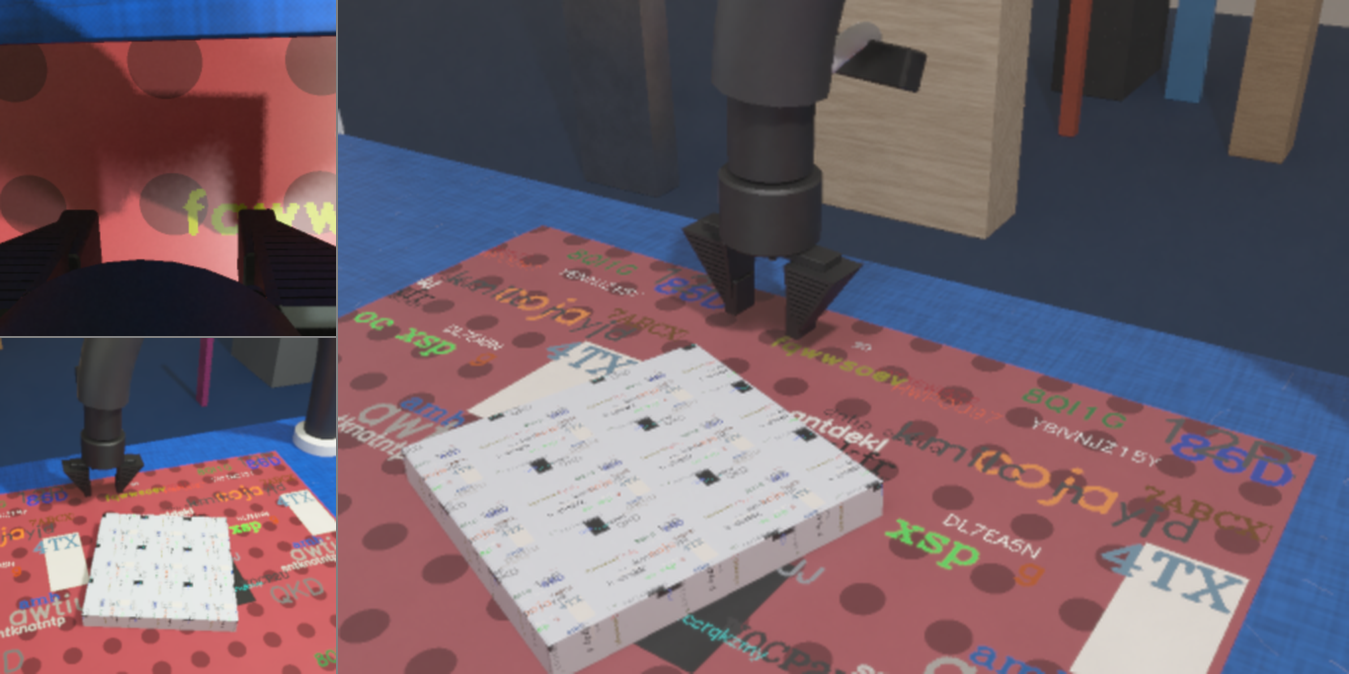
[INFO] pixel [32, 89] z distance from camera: 14.8 cm
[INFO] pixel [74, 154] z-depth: 15.4 cm
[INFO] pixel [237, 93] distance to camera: 14.2 cm
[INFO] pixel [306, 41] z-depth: 13.5 cm
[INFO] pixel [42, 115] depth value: 15.1 cm
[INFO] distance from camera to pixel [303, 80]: 13.9 cm
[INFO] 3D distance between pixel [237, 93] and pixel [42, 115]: 5.3 cm
